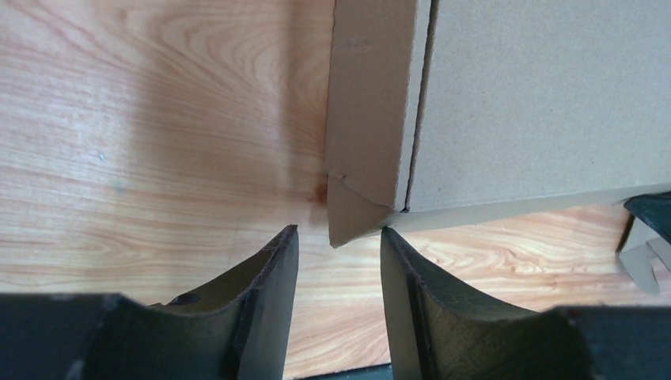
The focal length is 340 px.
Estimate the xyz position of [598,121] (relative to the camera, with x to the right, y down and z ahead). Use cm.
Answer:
(11.4, -3.2, 15.0)

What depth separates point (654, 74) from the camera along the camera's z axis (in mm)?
161

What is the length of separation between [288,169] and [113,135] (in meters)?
0.069

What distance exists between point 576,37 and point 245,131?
0.138 metres

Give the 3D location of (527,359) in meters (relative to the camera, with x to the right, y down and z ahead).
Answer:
(0.022, 0.020, 0.040)

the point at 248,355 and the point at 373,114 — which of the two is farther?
the point at 373,114

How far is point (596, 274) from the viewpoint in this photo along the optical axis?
1.130 feet

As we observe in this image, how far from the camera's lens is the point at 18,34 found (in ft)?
0.344

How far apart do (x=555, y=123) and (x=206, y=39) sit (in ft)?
0.464

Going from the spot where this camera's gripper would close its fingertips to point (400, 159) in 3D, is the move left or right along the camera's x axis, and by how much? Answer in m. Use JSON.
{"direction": "right", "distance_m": 0.021}

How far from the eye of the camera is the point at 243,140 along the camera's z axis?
0.478 feet

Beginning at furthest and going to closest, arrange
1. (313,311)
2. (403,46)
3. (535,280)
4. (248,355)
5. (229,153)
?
1. (535,280)
2. (313,311)
3. (229,153)
4. (403,46)
5. (248,355)

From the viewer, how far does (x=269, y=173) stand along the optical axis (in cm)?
15.6

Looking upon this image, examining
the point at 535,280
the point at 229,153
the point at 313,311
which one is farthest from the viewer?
the point at 535,280

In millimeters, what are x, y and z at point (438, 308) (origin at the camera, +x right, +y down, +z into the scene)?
(19, 22, 66)

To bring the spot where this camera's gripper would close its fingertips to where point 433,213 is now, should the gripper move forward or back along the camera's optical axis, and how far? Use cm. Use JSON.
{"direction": "back", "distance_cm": 1.9}

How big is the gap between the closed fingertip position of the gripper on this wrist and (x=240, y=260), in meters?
0.051

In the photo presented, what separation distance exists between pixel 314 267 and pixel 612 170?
0.514 ft

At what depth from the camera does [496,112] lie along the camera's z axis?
0.123 meters

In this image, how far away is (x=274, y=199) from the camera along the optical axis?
161 millimetres

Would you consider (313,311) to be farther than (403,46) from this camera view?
Yes

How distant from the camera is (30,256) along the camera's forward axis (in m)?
0.125

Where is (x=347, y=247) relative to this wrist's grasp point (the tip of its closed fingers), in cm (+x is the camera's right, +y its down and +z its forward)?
(0.5, 1.2, 4.0)

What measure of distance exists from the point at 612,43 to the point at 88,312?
19.2 centimetres

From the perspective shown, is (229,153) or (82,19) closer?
(82,19)

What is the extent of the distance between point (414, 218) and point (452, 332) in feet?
0.267

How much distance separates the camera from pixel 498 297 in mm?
276
